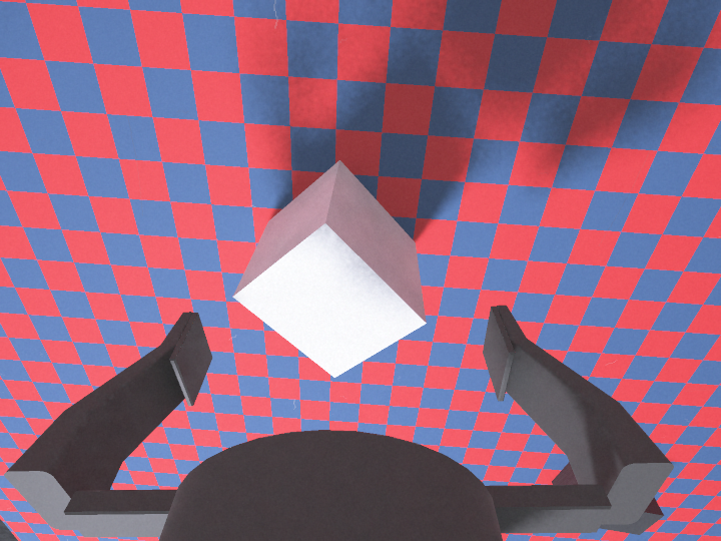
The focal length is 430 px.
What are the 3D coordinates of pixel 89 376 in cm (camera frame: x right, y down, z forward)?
(-17.7, 6.9, 27.8)

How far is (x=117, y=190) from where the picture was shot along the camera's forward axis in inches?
8.04

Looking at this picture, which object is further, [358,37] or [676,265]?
[676,265]

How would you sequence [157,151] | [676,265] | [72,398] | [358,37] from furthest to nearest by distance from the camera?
[72,398], [676,265], [157,151], [358,37]

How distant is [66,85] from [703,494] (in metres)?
0.482

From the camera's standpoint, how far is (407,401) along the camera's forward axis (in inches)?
11.03

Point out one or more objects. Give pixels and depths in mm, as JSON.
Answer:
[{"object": "block", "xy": [335, 275], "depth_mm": 152}]

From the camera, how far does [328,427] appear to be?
29.9cm

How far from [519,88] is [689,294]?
0.148m

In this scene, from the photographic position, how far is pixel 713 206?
197 millimetres

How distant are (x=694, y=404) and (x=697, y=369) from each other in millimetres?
33

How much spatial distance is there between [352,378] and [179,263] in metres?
0.124

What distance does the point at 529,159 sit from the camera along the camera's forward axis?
188 millimetres

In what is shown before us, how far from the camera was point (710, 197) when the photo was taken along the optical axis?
19.5 cm

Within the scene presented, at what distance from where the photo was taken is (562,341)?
0.807 ft

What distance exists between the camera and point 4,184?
0.671 ft

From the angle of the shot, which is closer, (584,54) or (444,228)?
(584,54)

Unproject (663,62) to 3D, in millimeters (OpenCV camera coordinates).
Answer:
(117, -80, 165)
